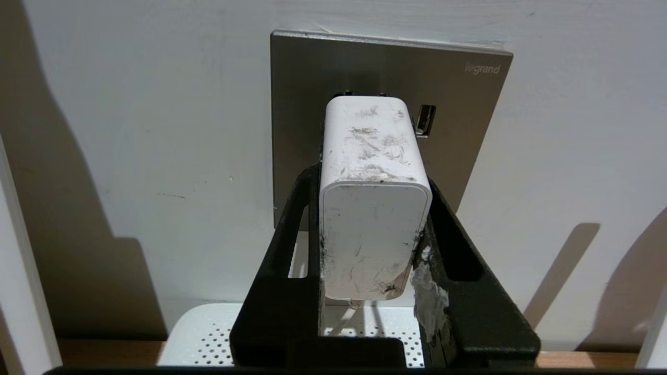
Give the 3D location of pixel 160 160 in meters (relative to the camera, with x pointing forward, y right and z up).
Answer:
(0.152, -0.079, 0.014)

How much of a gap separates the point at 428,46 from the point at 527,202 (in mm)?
97

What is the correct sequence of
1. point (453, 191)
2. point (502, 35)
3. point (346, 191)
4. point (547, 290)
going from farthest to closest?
point (547, 290) → point (453, 191) → point (502, 35) → point (346, 191)

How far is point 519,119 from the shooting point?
0.462ft

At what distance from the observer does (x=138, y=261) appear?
0.189 m

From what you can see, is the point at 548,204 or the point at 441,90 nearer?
the point at 441,90

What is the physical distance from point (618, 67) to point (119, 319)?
29.7cm

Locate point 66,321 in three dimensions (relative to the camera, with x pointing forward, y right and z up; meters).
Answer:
(0.220, -0.176, -0.085)

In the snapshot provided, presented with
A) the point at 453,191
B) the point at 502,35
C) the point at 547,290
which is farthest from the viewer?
the point at 547,290

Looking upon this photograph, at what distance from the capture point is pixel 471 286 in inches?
3.21

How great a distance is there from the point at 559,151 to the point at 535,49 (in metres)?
0.050

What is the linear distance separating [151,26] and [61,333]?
0.734 ft

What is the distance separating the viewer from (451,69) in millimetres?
121

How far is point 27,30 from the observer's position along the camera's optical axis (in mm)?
121

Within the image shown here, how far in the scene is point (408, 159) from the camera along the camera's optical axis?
3.90 inches

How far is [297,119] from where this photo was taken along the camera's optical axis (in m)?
0.131

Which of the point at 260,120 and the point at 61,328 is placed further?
the point at 61,328

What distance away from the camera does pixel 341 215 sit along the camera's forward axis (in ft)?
0.328

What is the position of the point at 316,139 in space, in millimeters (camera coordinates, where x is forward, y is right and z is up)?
(137, -7, 21)

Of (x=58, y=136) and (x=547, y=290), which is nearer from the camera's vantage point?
(x=58, y=136)

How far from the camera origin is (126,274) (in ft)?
0.639

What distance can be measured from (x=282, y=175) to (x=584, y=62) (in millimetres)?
127

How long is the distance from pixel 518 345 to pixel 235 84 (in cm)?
12.4
